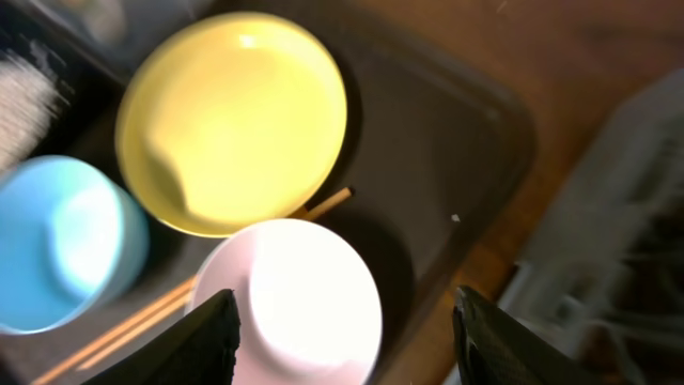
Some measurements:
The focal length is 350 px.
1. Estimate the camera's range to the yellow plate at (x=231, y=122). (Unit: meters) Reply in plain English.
The depth is 0.283 m.
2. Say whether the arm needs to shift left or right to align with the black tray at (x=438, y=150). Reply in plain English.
Right, as far as I can tell.
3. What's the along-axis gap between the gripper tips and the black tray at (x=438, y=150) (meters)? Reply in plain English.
Around 0.178 m to go.
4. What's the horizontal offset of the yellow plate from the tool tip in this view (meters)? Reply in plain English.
That's 0.089 m left.
